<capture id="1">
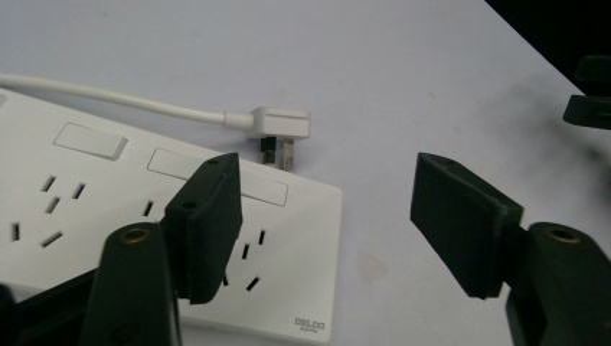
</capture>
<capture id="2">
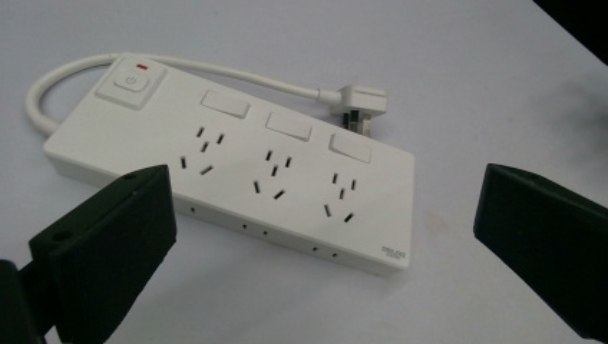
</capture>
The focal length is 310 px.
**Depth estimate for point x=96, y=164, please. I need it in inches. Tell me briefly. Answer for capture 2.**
Along the camera's viewing axis, point x=96, y=164 is 6.5 in out.

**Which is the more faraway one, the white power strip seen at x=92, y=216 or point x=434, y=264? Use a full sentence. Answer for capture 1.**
Of the white power strip seen at x=92, y=216 and point x=434, y=264, the more distant from the viewpoint is point x=434, y=264.

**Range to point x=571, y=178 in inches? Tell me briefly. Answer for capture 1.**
The depth of point x=571, y=178 is 12.1 in.

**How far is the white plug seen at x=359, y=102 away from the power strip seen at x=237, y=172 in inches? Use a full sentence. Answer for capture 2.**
The estimated distance from the power strip seen at x=237, y=172 to the white plug seen at x=359, y=102 is 4.0 in.

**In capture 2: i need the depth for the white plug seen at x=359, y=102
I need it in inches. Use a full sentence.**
In camera coordinates, the white plug seen at x=359, y=102 has a depth of 8.8 in.

